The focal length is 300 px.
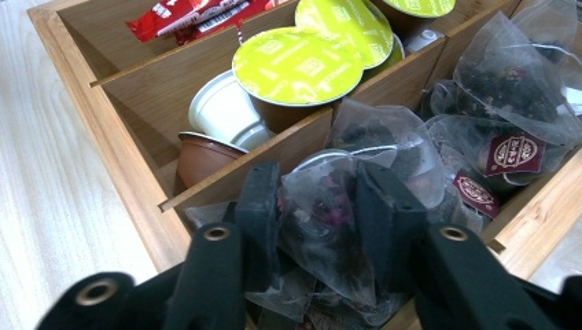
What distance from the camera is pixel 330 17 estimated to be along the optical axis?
0.494 feet

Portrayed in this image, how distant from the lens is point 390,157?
117mm

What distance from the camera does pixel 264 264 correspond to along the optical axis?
0.07 m

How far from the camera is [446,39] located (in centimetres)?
13.8

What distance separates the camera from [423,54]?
13.2cm

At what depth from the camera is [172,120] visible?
0.16 m

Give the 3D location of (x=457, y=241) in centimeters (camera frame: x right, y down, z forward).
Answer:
(3.5, 1.6, 6.3)

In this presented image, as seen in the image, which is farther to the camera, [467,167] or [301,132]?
[467,167]

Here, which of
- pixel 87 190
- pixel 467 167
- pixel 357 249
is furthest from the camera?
pixel 87 190

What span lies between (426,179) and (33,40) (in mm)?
336

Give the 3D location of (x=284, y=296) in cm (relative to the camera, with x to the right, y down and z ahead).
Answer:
(-0.2, 4.0, 9.0)

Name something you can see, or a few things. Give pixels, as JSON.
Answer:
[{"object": "clear tea bag", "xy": [319, 220]}]

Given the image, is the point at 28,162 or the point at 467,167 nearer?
the point at 467,167

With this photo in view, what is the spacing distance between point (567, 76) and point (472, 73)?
0.167 ft

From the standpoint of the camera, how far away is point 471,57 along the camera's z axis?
13.5cm

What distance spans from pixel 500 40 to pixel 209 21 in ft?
0.46

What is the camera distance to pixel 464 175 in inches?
5.30

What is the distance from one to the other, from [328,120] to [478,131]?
0.07 meters
